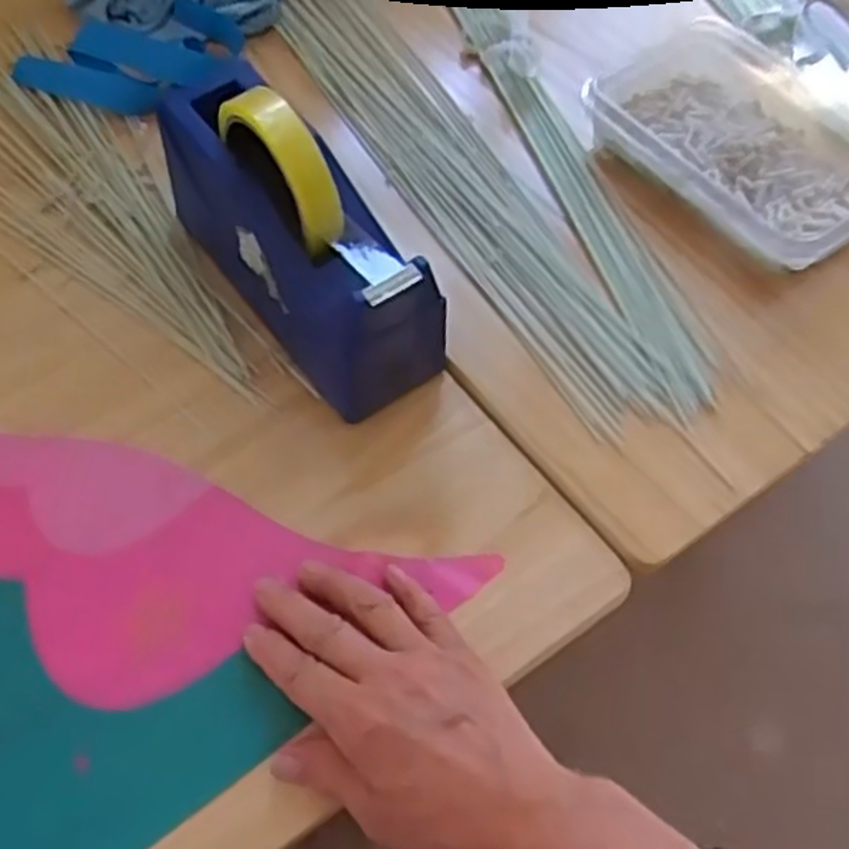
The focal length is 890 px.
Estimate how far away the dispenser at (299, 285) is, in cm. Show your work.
Opposite edges: (177, 88), (418, 386)
True size ≈ 21.6 cm
Size in pixels = sqrt((418 - 177)^2 + (386 - 88)^2) = 383 px
Distance = focal length * true size / size in pixels = 890 * 21.6 / 383 = 50.2 cm
